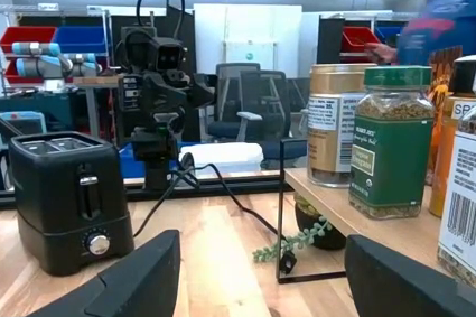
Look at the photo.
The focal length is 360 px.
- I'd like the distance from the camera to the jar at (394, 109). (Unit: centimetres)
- About 24.2cm.
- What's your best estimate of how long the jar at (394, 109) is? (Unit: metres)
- It's about 0.105m long.
